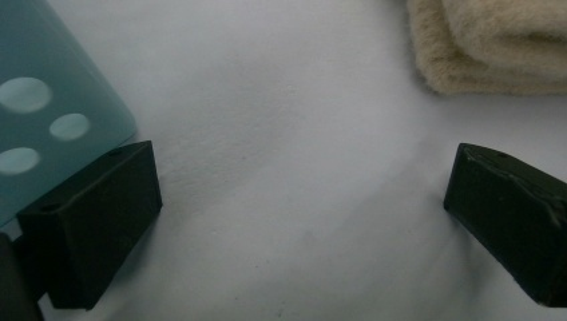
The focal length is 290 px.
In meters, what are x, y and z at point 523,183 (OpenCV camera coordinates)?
(0.051, 0.005, 0.061)

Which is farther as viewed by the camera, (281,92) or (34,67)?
(281,92)

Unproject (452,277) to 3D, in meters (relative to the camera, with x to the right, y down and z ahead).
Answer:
(0.050, 0.035, 0.085)

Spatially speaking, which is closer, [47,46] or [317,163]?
[47,46]

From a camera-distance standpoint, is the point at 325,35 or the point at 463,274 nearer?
the point at 463,274

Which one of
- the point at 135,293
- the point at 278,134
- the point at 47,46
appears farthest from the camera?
the point at 278,134

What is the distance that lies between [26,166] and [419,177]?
0.12m

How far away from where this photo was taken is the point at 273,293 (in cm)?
8.2

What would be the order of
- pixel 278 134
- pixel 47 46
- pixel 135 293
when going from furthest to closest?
pixel 278 134 → pixel 135 293 → pixel 47 46

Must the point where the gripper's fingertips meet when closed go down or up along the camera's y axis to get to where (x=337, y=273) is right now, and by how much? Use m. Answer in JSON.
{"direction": "down", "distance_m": 0.027}

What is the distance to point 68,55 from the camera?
6.5 cm

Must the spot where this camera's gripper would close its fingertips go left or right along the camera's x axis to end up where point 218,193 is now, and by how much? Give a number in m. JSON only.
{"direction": "left", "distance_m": 0.031}

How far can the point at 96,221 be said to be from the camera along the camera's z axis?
6.0 centimetres

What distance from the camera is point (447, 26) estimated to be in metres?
0.10

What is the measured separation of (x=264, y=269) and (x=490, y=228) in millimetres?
60

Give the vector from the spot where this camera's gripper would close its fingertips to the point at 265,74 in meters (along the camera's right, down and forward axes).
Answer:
(-0.017, -0.040, 0.000)

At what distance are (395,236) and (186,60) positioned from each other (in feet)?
0.33

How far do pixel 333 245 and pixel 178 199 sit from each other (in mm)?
51

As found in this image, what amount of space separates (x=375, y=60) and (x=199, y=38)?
73 millimetres

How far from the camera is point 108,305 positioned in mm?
80

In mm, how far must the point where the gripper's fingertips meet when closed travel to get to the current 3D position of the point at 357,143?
23

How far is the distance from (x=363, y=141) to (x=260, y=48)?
0.185 feet

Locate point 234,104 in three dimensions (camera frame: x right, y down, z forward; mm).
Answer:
(-18, -20, 107)

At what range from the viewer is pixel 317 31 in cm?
12.2

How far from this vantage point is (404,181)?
0.315 feet

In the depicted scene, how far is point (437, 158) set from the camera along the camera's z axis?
99mm

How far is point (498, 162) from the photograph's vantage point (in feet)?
0.23
